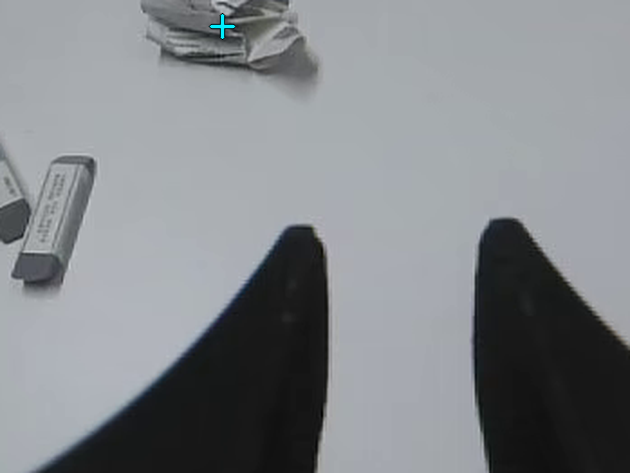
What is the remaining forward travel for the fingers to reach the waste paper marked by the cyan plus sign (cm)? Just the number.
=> 28.5
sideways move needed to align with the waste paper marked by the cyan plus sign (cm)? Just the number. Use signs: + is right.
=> -7.8
